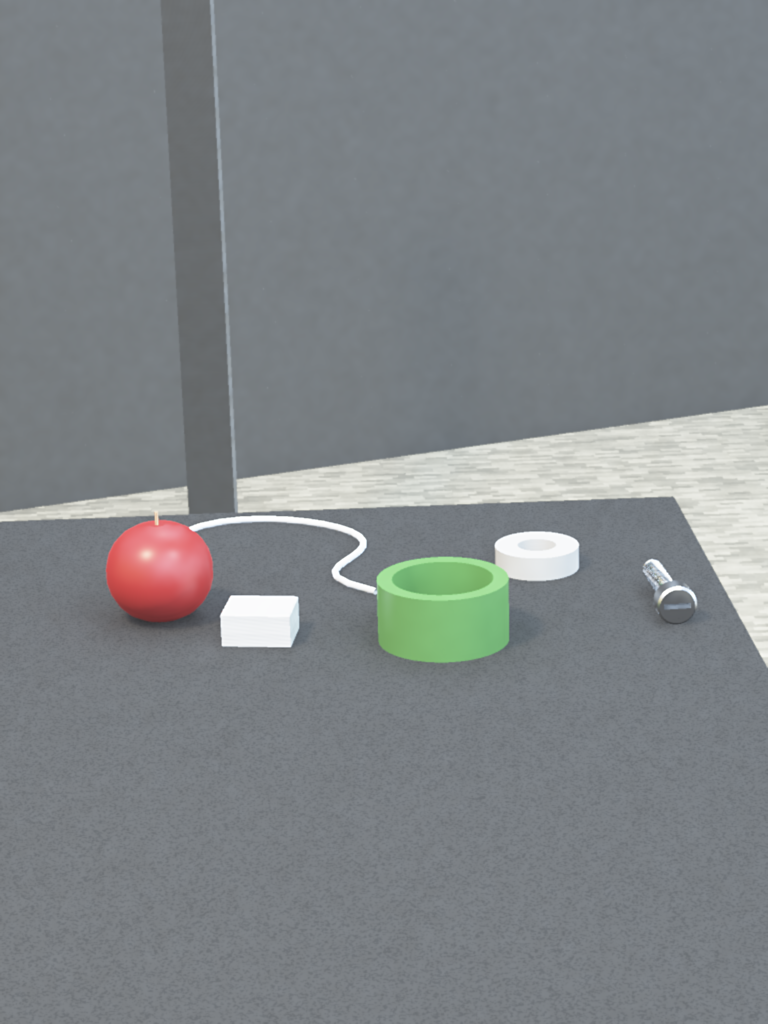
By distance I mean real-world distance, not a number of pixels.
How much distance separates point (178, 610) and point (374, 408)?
3019mm

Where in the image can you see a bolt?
(670,594)

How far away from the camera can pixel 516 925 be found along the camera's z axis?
4.203ft

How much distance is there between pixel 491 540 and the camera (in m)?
1.938

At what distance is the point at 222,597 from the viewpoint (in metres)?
1.819

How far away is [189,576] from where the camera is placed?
5.692ft

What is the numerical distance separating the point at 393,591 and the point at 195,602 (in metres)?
0.168

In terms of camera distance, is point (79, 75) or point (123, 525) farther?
point (79, 75)

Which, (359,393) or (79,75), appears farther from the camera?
(359,393)

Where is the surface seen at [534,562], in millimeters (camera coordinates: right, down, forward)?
(121, 40, 1833)

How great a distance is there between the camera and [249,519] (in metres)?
2.002

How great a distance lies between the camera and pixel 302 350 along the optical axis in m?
4.649

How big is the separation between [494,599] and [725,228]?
11.178ft

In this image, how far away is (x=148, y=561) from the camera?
1727 millimetres

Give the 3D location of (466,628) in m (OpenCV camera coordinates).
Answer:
(0.060, 0.085, 1.665)

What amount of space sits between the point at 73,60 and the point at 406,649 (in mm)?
2865

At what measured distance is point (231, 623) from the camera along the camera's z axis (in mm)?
1706
